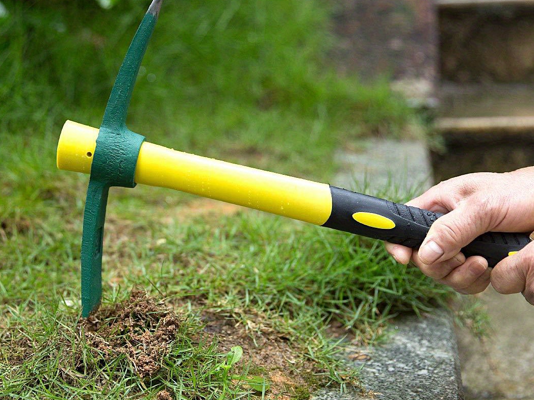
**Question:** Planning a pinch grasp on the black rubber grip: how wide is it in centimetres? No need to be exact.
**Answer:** 3

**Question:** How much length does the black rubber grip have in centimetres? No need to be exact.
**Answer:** 16

